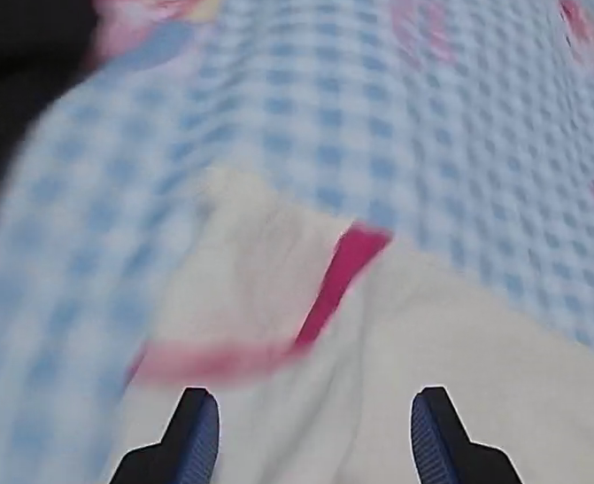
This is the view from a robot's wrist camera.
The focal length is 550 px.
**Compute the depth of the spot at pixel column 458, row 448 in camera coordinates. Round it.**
4 in

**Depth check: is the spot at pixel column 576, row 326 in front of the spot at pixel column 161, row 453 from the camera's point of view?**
No

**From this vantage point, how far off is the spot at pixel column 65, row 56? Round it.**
10 in

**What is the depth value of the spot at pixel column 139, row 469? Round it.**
3 in

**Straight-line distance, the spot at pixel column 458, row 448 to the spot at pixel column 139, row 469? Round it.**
2 in

